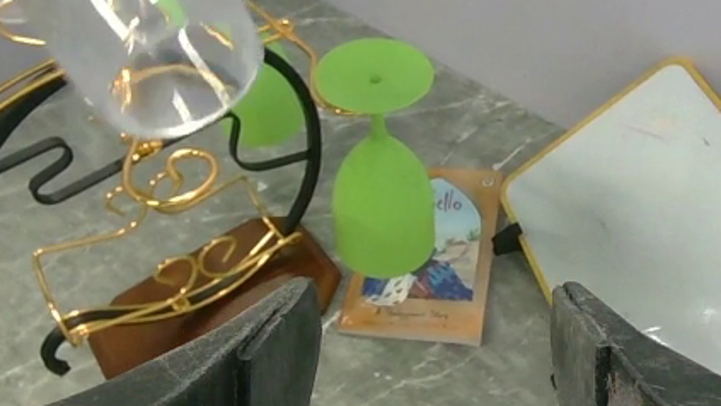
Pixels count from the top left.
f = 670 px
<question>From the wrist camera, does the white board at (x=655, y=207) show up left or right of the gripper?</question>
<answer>Right.</answer>
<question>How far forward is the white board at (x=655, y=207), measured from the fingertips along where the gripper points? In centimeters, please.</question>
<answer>27.5 centimeters.</answer>
